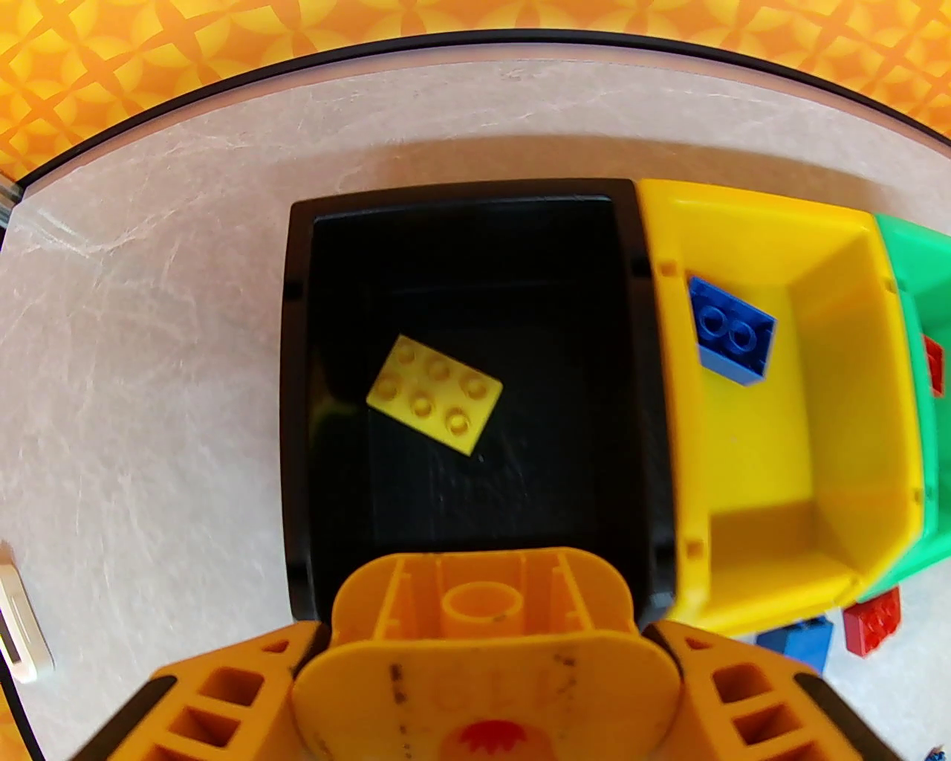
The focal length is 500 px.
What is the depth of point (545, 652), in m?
0.063
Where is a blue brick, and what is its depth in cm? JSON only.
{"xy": [734, 334], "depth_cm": 20.6}
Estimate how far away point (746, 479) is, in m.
0.211
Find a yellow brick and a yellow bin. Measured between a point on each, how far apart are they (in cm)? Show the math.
Yellow brick: at (424, 389), depth ≈ 20.4 cm
Yellow bin: at (797, 471), depth ≈ 21.0 cm
Offset across the image ≈ 18.8 cm
Depth offset = 21.0 − 20.4 = 0.6 cm
Total distance = √(offset across the image² + depth offset²) = √(18.8² + 0.6²) = 18.8 cm
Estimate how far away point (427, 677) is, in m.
0.063
